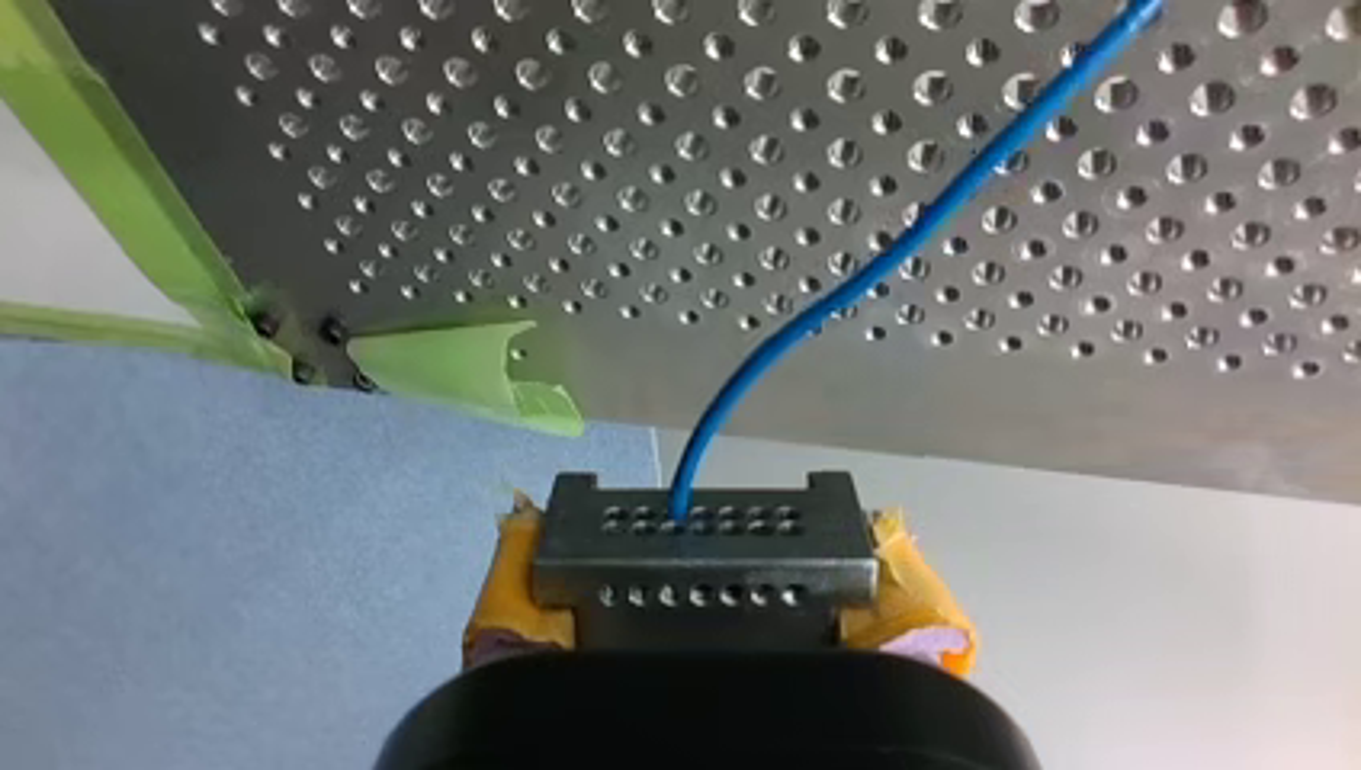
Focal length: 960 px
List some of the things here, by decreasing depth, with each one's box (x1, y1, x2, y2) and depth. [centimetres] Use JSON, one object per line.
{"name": "green tape", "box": [0, 302, 292, 375], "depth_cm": 43.6}
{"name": "green tape", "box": [347, 321, 584, 436], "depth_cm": 35.2}
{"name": "green tape", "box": [0, 0, 254, 340], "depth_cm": 29.3}
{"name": "perforated metal plate", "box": [58, 0, 1361, 500], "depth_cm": 26.2}

